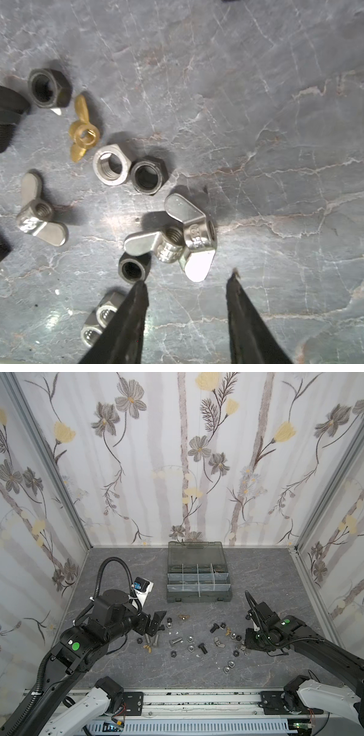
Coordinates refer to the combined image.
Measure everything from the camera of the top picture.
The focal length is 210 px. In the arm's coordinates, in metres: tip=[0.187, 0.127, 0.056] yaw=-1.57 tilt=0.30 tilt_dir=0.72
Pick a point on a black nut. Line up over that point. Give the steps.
Black nut: pixel (133, 269)
Going straight down, the gripper lands at: (193, 248)
Error right in the picture ≈ -0.046 m
Error up in the picture ≈ -0.028 m
Picture right, in the arm's axes = (cos(yaw), sin(yaw)) = (cos(-1.57), sin(-1.57)) = (0.001, -1.000)
Picture up, in the arm's axes = (-sin(yaw), cos(yaw)) = (1.000, 0.001)
Move = error right · picture right + error up · picture up = -0.046 · (0.001, -1.000) + (-0.028) · (1.000, 0.001) = (-0.028, 0.046) m
Goal = tip + move = (0.187, 0.127) + (-0.028, 0.046) = (0.159, 0.173) m
Distance to move = √((-0.028)² + 0.046²) = 0.054 m
Lined up before the move (within 0.02 m)? 0.054 ≥ 0.02, so no
